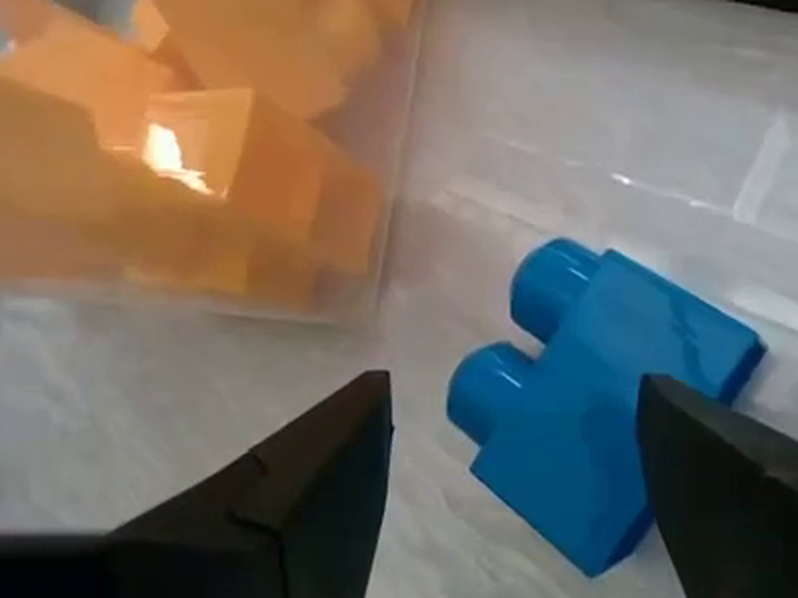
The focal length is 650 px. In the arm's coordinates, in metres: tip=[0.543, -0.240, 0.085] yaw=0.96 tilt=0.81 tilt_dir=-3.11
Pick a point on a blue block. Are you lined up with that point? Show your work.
Blue block: pixel (545, 411)
Spot straight below the gripper: (611, 417)
Offset right in the image ≈ -0.016 m
Offset up in the image ≈ 0.002 m
Image right, in the arm's axes = (cos(yaw), sin(yaw)) = (cos(0.96), sin(0.96)) = (0.574, 0.819)
Image up, in the arm's axes = (-sin(yaw), cos(yaw)) = (-0.819, 0.574)
Move = offset right × image right + offset up × image up = -0.016 × (0.574, 0.819) + 0.002 × (-0.819, 0.574) = (-0.011, -0.012) m
Goal = tip + move = (0.543, -0.240) + (-0.011, -0.012) = (0.532, -0.252) m
Distance to move = √((-0.011)² + (-0.012)²) = 0.016 m
Lined up (within 0.02 m)? 0.016 < 0.02, so yes
